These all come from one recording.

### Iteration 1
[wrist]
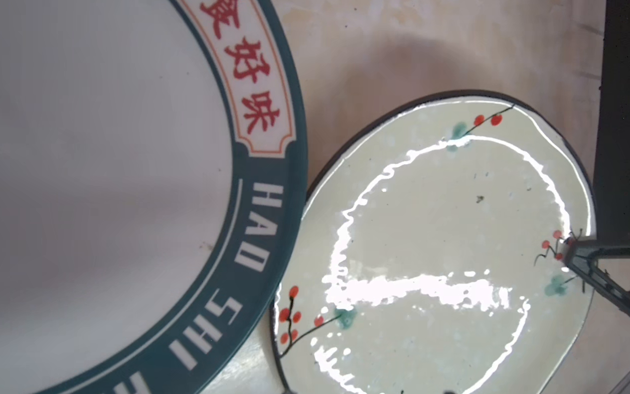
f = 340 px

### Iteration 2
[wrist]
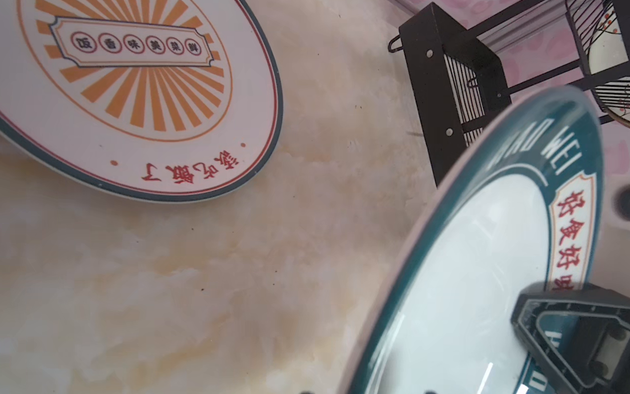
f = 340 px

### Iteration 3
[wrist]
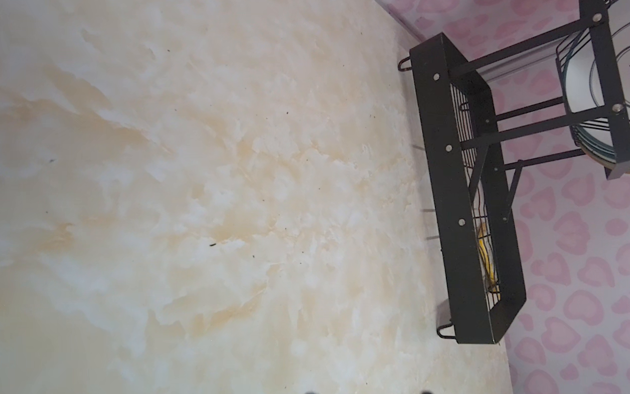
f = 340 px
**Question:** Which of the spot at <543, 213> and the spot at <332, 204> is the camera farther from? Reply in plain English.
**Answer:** That would be the spot at <543, 213>.

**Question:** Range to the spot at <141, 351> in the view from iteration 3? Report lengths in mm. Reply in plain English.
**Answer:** About 192 mm from the camera.

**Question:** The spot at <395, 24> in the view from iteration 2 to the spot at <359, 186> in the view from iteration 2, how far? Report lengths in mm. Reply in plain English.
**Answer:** Just about 269 mm.

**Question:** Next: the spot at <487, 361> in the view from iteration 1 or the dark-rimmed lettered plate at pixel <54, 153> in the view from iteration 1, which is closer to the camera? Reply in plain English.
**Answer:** Pretty sure it's the dark-rimmed lettered plate at pixel <54, 153> in the view from iteration 1.

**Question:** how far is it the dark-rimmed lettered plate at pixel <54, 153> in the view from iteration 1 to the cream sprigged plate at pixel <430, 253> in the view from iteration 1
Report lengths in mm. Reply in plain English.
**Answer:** About 169 mm, straight-line.

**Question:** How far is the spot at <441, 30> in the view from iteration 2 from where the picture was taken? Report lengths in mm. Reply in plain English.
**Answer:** 431 mm.

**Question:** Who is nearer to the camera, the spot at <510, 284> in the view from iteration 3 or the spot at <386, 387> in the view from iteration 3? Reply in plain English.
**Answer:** The spot at <386, 387> in the view from iteration 3, I think.

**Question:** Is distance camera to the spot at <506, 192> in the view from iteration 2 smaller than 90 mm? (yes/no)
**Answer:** no

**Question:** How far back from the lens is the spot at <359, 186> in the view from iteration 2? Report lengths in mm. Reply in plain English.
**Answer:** About 348 mm.

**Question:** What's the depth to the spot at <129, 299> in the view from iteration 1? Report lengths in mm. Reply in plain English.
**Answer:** Maybe 134 mm.

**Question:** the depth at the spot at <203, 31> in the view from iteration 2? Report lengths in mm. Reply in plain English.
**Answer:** About 272 mm.

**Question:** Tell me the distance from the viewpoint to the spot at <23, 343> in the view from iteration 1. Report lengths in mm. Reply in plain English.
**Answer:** That's 122 mm.

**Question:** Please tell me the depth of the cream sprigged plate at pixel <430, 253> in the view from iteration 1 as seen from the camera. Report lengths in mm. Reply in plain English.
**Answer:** Its depth is about 186 mm.

